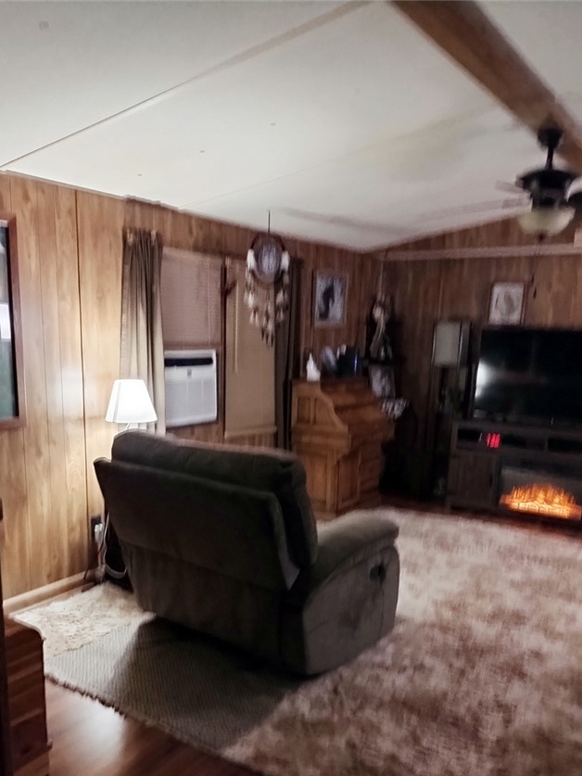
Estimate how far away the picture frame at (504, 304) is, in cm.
575.1
